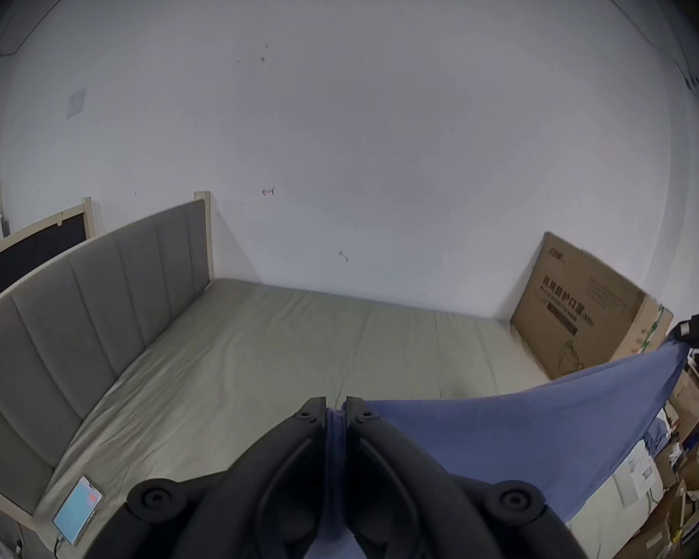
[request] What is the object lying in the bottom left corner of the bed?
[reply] It is a phone or tablet with its screen lit up.
[request] Which one's further back, pixel (325, 222) or pixel (458, 355)?
[reply] Pixel (325, 222) is the farther one.
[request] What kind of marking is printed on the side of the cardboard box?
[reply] Dark Chinese characters
[request] how about the bed located at (281, 348), is it farther than 200 centimeters from the camera
Reply YES or NO.
[reply] NO
[request] What is the distance between the camera and pixel (257, 171), in cm? No need to be exact.
[reply] I'd estimate 86 centimeters.
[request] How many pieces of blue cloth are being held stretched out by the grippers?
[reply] Just one
[request] Straight-line distance, the bed located at (281, 348) to pixel (257, 171), in cm? No need to be exact.
[reply] I get 66 centimeters.
